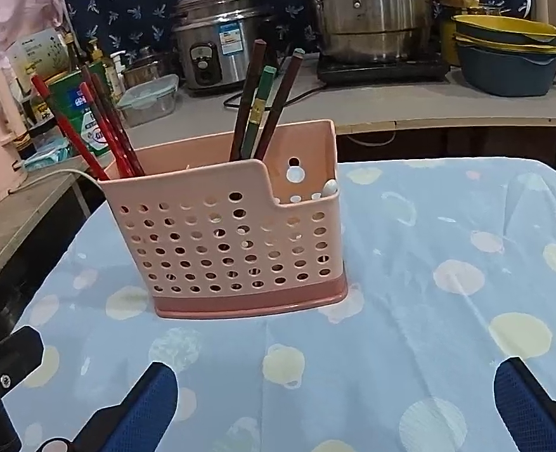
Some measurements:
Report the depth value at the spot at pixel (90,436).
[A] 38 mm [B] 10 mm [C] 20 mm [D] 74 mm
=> D
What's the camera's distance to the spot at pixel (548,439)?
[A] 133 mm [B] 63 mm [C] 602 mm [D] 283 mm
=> B
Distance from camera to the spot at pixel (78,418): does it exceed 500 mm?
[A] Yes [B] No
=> B
